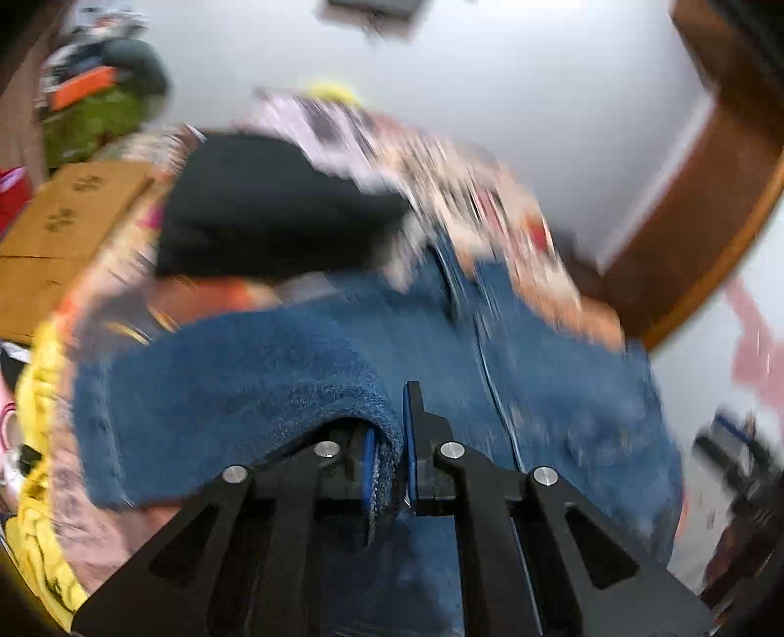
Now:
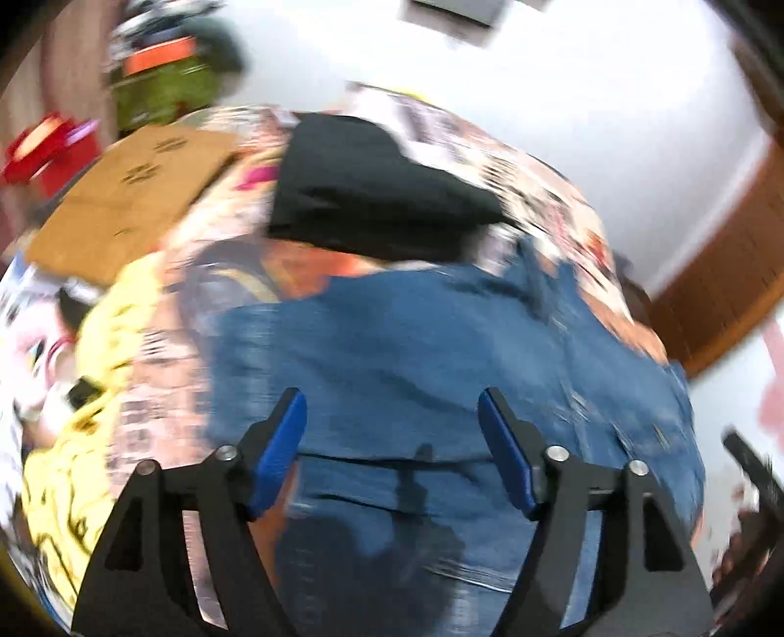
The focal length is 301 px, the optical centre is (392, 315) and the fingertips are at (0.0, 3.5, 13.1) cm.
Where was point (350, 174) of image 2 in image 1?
[233, 201]
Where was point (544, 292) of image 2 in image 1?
[463, 295]
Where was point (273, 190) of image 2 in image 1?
[160, 230]
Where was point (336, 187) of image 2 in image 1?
[219, 218]
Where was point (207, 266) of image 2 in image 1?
[100, 323]
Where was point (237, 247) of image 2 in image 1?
[128, 297]
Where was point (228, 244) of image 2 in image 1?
[120, 295]
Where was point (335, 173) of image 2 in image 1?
[219, 202]
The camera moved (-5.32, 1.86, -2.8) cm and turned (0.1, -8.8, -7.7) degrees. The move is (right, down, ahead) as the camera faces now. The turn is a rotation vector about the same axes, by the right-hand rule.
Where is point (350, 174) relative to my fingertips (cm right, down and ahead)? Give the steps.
Match in image 1: (233, 201)
Lens distortion: too large to triangulate
Estimated depth ≈ 25.9 cm
Right of the camera ≈ -4.0 cm
Down from the camera ≈ -13.3 cm
From the fingertips = (right, down, depth) - fingertips = (-4.0, -13.3, 25.9) - (0.0, 3.5, 13.1) = (-4.0, -16.8, 12.8) cm
Between the fingers? no
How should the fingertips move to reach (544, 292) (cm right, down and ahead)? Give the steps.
Match in image 1: (463, 295)
Lens distortion: too large to triangulate
Estimated depth ≈ 29.0 cm
Right of the camera ≈ 16.1 cm
Down from the camera ≈ -2.4 cm
From the fingertips = (right, down, depth) - fingertips = (16.1, -2.4, 29.0) - (0.0, 3.5, 13.1) = (16.1, -5.9, 15.9) cm
Between the fingers? no
